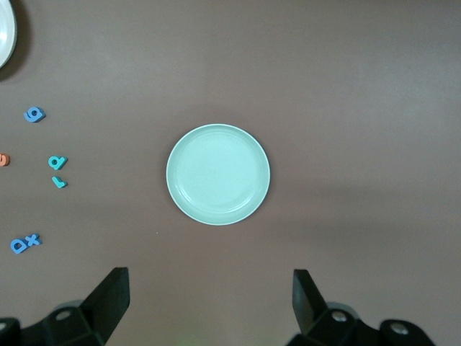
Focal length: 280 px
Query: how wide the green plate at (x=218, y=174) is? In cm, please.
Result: 20.1
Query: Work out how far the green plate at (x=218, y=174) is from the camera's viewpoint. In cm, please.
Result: 55.4
